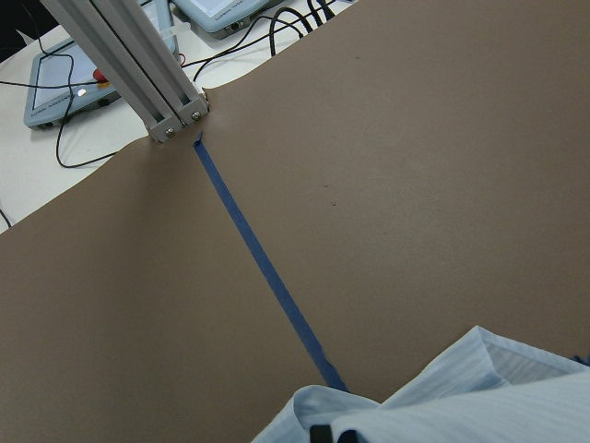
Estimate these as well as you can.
How far off is point (53, 133) from whoever took this picture? In m, please. Digits only.

0.739

closest to cam between point (400, 384) and point (308, 193)?

point (400, 384)

Determine whether point (506, 309) or point (324, 260) is closer to the camera.

point (506, 309)

Compute the depth of point (212, 420) in camera coordinates. In m, please. Digits only.

0.292

Please tell me the depth of point (489, 416) as seen from the camera. In m, please. Digits only.

0.197

